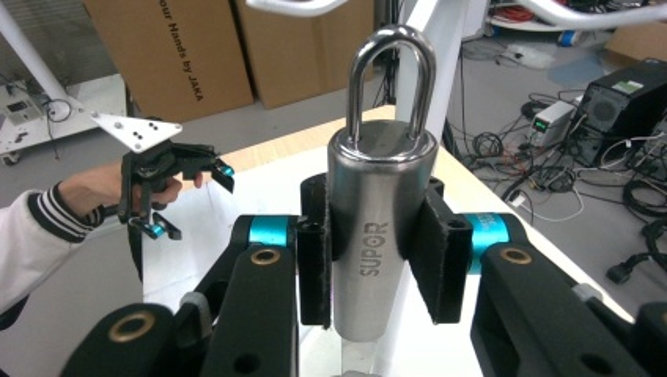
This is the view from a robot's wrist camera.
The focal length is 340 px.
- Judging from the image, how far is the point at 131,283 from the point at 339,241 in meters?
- 1.46 meters
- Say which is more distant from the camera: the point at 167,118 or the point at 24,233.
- the point at 167,118
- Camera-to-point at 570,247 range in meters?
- 1.27 meters
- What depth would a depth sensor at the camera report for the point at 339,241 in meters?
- 0.10 meters
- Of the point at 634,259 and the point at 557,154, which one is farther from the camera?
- the point at 557,154
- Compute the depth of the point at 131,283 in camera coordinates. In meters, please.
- 1.29 meters
